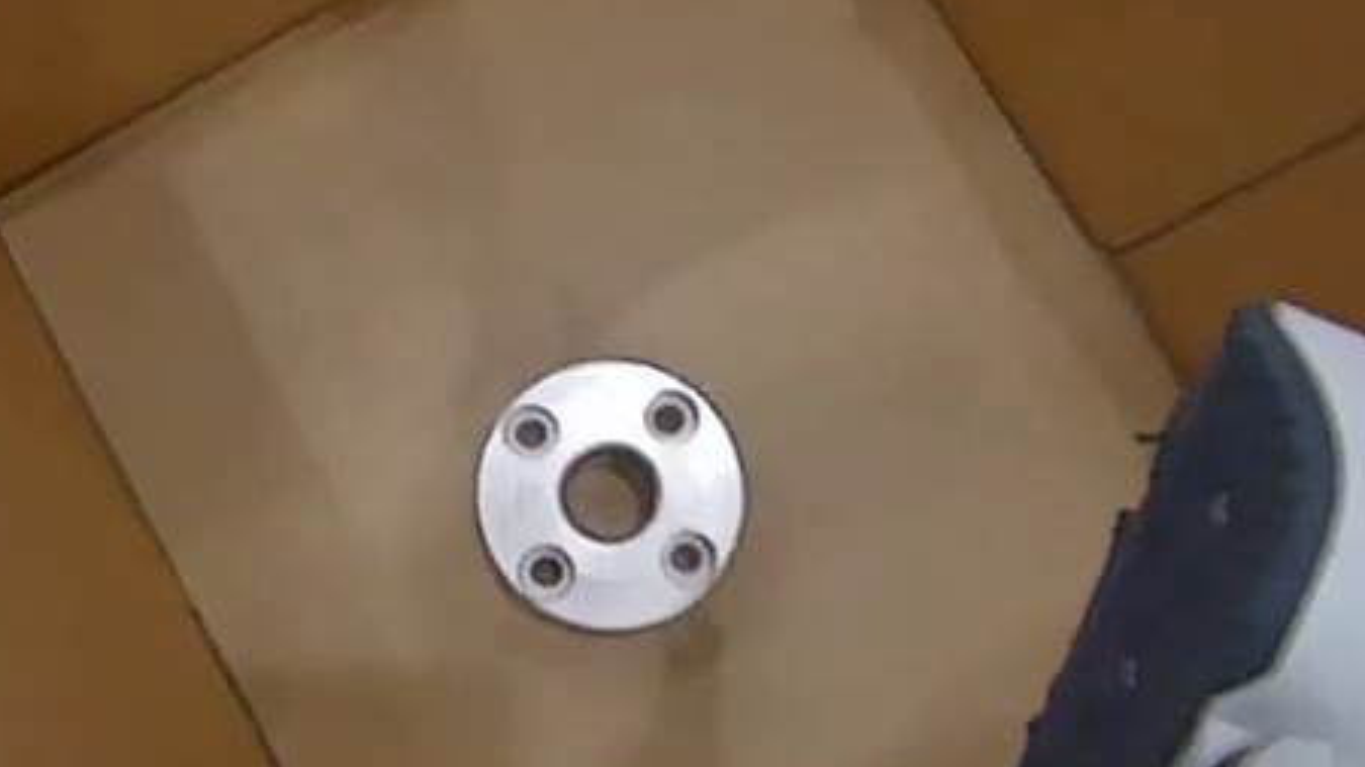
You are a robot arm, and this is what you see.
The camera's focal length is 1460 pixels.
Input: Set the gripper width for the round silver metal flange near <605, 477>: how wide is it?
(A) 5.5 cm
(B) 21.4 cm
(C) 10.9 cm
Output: A
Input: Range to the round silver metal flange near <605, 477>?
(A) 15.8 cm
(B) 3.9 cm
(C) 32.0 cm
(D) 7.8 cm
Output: C
